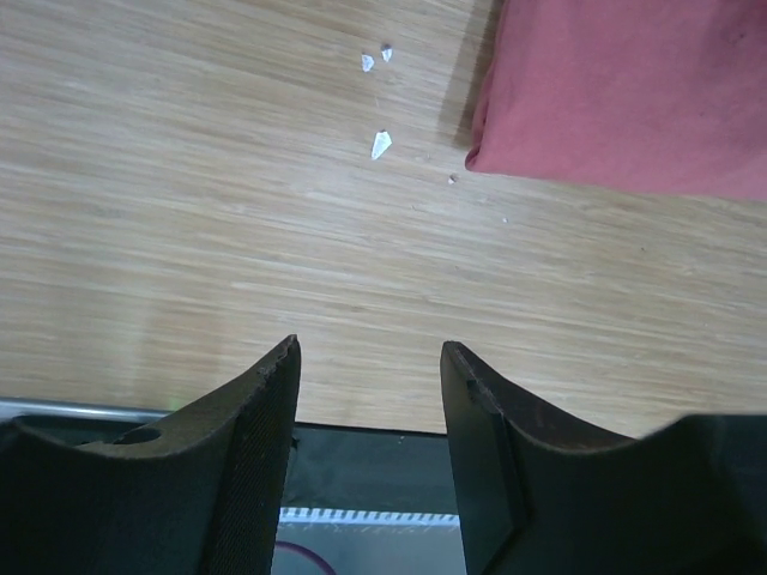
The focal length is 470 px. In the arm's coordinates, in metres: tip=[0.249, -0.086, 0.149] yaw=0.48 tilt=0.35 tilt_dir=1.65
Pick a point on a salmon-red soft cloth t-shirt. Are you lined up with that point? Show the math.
Salmon-red soft cloth t-shirt: at (624, 95)
Where the gripper would land: (341, 194)
Offset right in the image ≈ 0.144 m
Offset up in the image ≈ 0.054 m
Image right, in the arm's axes = (cos(yaw), sin(yaw)) = (cos(0.48), sin(0.48)) = (0.887, 0.462)
Image up, in the arm's axes = (-sin(yaw), cos(yaw)) = (-0.462, 0.887)
Move = offset right * image right + offset up * image up = 0.144 * (0.887, 0.462) + 0.054 * (-0.462, 0.887) = (0.103, 0.114) m
Target = tip + move = (0.249, -0.086) + (0.103, 0.114) = (0.352, 0.028) m
Length of the move = sqrt(0.103^2 + 0.114^2) = 0.154 m
Lined up (within 0.02 m)? 0.154 >= 0.02, so no
